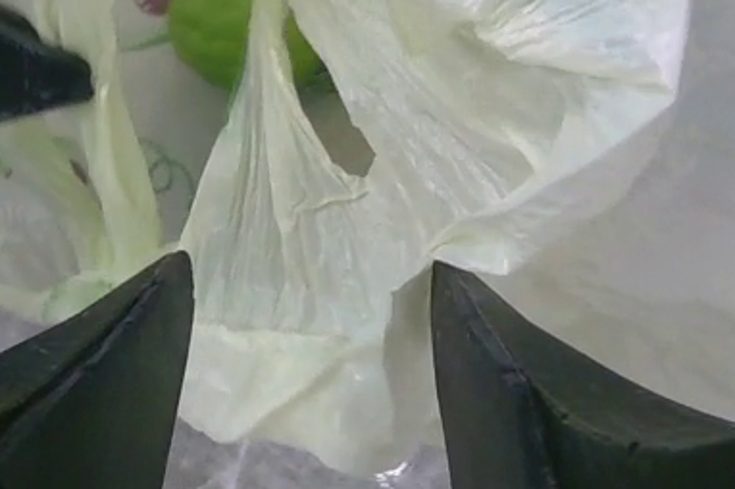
Measured sideways from the fingers, the position of the bag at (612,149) is 6.0 centimetres to the right.
The forward distance from the fingertips along the gripper's axis to the bag is 1.9 centimetres.
